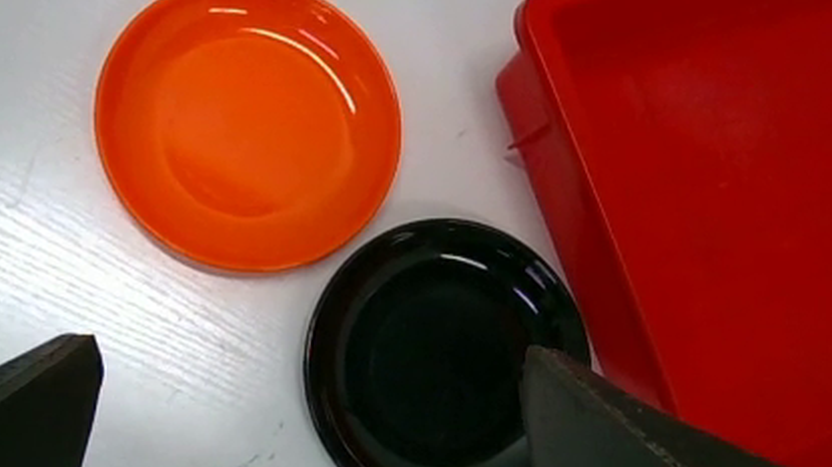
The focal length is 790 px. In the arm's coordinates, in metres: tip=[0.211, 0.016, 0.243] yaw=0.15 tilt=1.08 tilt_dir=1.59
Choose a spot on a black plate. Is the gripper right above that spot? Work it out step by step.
Black plate: at (424, 325)
Where the gripper would land: (208, 393)
Offset right in the picture ≈ 0.105 m
Offset up in the picture ≈ 0.035 m
Picture right, in the arm's axes = (cos(yaw), sin(yaw)) = (cos(0.15), sin(0.15)) = (0.989, 0.149)
Picture up, in the arm's axes = (-sin(yaw), cos(yaw)) = (-0.149, 0.989)
Move = offset right × picture right + offset up × picture up = 0.105 × (0.989, 0.149) + 0.035 × (-0.149, 0.989) = (0.099, 0.050) m
New position = tip + move = (0.211, 0.016) + (0.099, 0.050) = (0.310, 0.066) m
Distance to move = √(0.099² + 0.050²) = 0.111 m
Lined up (within 0.02 m)? 0.111 ≥ 0.02, so no
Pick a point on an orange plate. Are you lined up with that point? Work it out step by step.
Orange plate: at (245, 99)
Where the gripper would land: (208, 393)
Offset right in the picture ≈ 0.013 m
Offset up in the picture ≈ 0.147 m
Picture right, in the arm's axes = (cos(yaw), sin(yaw)) = (cos(0.15), sin(0.15)) = (0.989, 0.149)
Picture up, in the arm's axes = (-sin(yaw), cos(yaw)) = (-0.149, 0.989)
Move = offset right × picture right + offset up × picture up = 0.013 × (0.989, 0.149) + 0.147 × (-0.149, 0.989) = (-0.009, 0.147) m
New position = tip + move = (0.211, 0.016) + (-0.009, 0.147) = (0.202, 0.163) m
Distance to move = √((-0.009)² + 0.147²) = 0.147 m
Lined up (within 0.02 m)? 0.147 ≥ 0.02, so no
